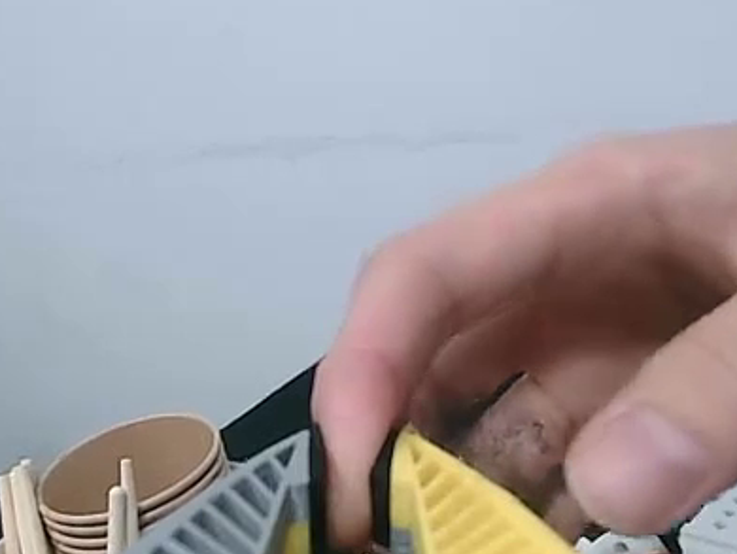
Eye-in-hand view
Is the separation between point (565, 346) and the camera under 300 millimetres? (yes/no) yes
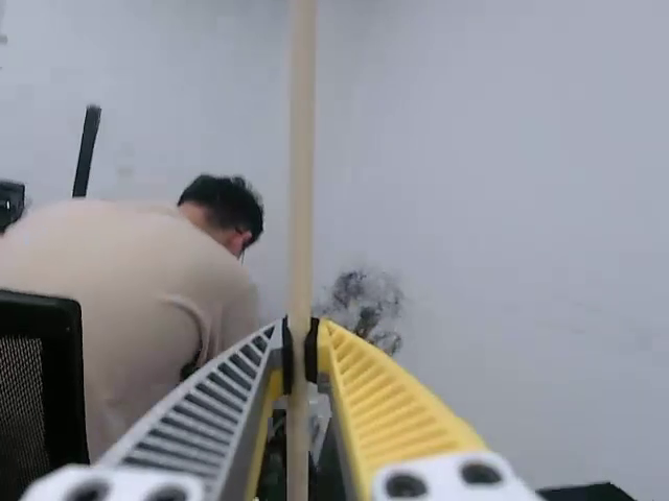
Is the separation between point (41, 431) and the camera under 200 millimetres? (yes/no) no
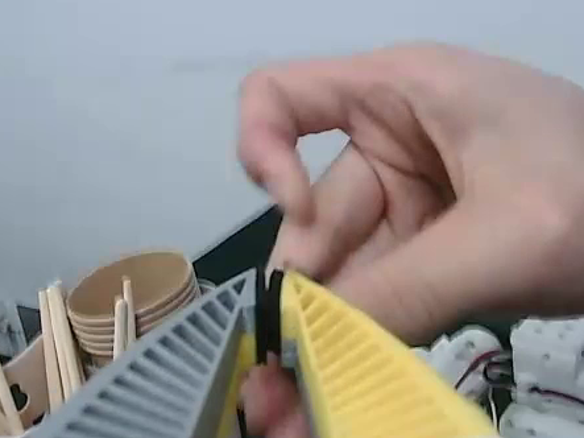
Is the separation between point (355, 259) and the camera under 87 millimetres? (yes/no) no
